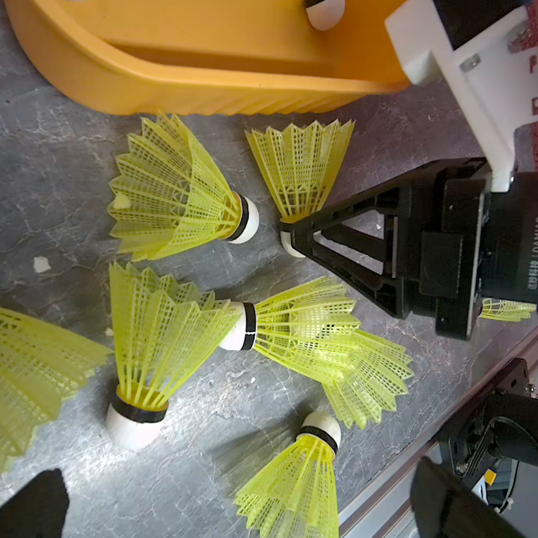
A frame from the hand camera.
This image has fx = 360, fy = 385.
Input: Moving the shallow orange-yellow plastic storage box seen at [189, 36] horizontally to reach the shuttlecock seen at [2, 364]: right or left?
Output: Left.
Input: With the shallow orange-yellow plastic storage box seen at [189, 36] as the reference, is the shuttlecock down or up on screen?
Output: Down.
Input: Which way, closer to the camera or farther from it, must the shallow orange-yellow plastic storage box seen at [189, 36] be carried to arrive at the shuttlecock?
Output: Closer.
